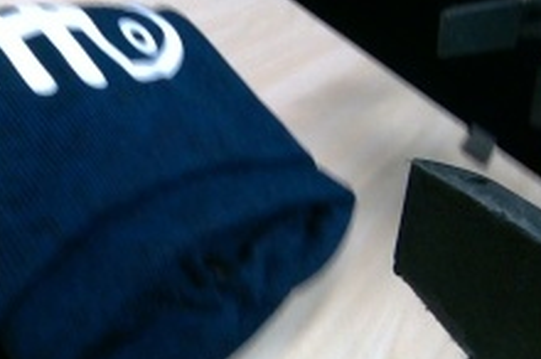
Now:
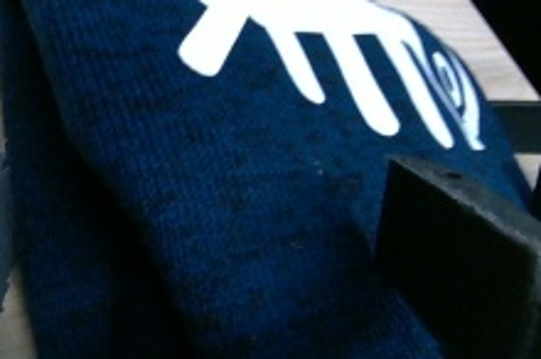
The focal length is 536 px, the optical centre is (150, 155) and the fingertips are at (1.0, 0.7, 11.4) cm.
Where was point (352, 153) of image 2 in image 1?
[18, 113]
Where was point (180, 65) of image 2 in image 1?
out of view
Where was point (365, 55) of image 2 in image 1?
[31, 47]
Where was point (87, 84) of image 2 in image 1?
out of view
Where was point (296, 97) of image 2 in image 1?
out of view
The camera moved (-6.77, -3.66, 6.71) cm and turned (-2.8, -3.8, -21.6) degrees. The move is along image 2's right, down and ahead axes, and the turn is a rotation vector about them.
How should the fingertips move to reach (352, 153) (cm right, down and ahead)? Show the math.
In image 1: (18, 113)
Lens distortion: small
With the camera's turn undone = (18, 113) rotated by (2.8, 3.8, 21.6) degrees = (83, 49)
Shift in x = 83 - 352 = -269 px
Pixels from centre = 83 - 150 = -67 px
Depth = (focal length * move right - pixels from centre * move ahead) / shift = (536 * (-6.77) - (-67) * 6.71) / (-269) = (-3628.72 - (-449.57)) / (-269) = -3179.15 / (-269) = 11.8 cm
Right of the camera = (x - centre x) * depth / focal length = (352 - 150) * 11.8 / 536 = 4.4 cm
Down from the camera = (y - centre y) * depth / focal length = (153 - 155) * 11.8 / 536 = 0.0 cm
Offset = (right, down, depth) - fingertips = (4.4, 0.0, 11.8) - (1.0, 0.7, 11.4) = (3.4, -0.7, 0.4) cm
Between the fingers? maybe
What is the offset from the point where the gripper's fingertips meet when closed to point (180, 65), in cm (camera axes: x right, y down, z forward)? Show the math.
In image 1: out of view, so can't triangulate
Depth ~ 10.6 cm
Right of the camera = (x - centre x) * depth / focal length = (180 - 150) * 10.6 / 536 = 0.6 cm
Down from the camera = (y - centre y) * depth / focal length = (65 - 155) * 10.6 / 536 = -1.8 cm
Offset = (right, down, depth) - fingertips = (0.6, -1.8, 10.6) - (1.0, 0.7, 11.4) = (-0.4, -2.5, -0.8) cm
Between the fingers? no
